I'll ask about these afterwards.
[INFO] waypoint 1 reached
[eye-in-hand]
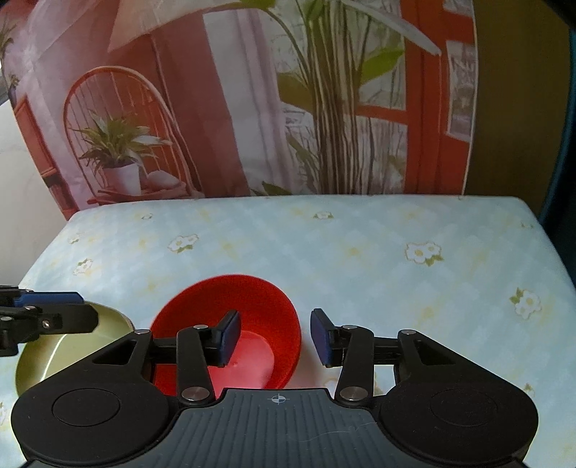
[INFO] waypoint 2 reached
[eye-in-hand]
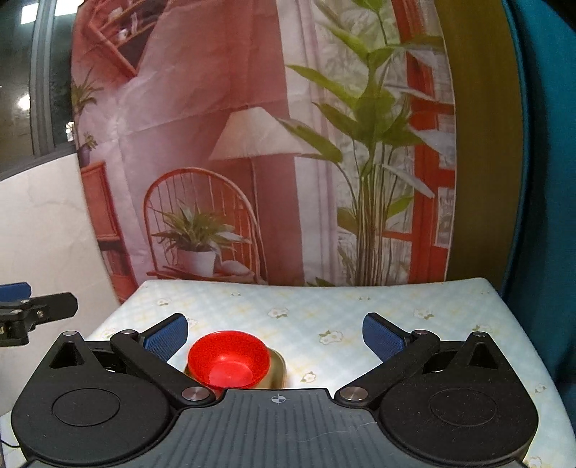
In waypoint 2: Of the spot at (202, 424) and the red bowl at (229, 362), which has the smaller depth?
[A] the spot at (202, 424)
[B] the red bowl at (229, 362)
A
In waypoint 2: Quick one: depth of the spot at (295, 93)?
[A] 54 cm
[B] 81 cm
A
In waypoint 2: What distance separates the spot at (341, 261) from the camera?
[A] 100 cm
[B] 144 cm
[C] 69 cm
C
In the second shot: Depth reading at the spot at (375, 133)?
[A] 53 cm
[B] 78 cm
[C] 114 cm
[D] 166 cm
A
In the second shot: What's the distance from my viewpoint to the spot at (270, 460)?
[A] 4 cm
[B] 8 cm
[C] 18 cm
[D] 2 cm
A
